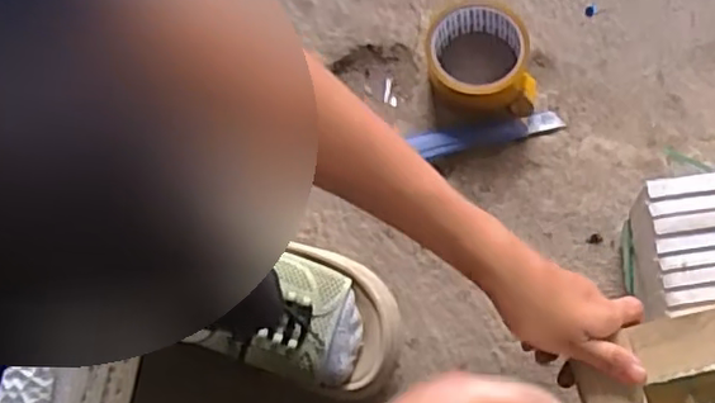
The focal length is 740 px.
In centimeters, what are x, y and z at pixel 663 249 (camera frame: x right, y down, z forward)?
(20.8, 3.3, 47.6)

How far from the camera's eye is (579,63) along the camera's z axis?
2.177 ft

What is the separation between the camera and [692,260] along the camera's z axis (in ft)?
1.544

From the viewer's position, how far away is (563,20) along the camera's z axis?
0.674m

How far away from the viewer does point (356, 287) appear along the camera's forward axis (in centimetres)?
61.4

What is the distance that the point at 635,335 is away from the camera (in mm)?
435

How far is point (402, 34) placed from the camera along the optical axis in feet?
2.291

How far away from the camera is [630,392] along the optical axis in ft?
1.371

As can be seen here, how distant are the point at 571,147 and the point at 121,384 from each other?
1.323ft

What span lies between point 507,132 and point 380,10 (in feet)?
0.570

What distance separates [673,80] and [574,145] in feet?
0.383

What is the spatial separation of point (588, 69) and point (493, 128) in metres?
0.109

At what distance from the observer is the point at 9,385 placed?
0.554 metres

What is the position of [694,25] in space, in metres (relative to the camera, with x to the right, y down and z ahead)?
(0.320, -0.167, 0.651)

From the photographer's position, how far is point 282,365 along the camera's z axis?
0.585 meters

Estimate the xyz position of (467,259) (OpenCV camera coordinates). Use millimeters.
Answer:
(61, 31, 397)
